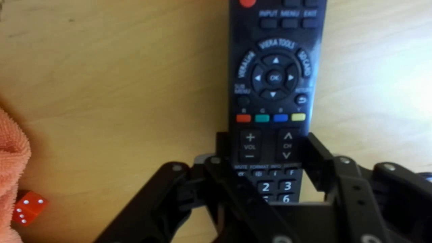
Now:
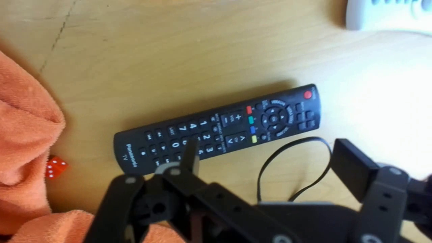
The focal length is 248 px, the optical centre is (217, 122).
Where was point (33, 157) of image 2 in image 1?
out of view
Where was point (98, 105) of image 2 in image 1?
[77, 121]
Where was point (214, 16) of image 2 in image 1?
out of view
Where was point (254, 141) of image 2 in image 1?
moved
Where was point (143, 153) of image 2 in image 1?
hidden
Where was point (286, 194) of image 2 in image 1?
hidden
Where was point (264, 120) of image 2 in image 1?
moved
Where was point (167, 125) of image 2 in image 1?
moved
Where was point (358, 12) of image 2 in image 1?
out of view
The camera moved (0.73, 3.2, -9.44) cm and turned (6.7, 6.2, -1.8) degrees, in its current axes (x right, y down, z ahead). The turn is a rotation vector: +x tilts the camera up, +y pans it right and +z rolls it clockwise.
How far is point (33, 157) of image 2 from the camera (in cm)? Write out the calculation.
Same point in image 1: out of view, so can't triangulate
Depth by eye ≈ 22.3 cm
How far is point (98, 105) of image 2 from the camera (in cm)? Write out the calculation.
Same point in image 1: (77, 121)
Lens distortion: small
Corrected for the turn = (77, 121) rotated by (-6.7, -6.2, 1.8) degrees = (38, 146)
Disparity in x = 38 − 98 = -60 px
Pixels from centre = 38 − 217 = -179 px
Depth = (focal length × move right − pixels from centre × move ahead) ÷ disparity = (248 × 0.73 − (-179) × (-9.44)) ÷ (-60) = (181.04 − 1689.76) ÷ (-60) = -1508.72 ÷ (-60) = 25.1 cm
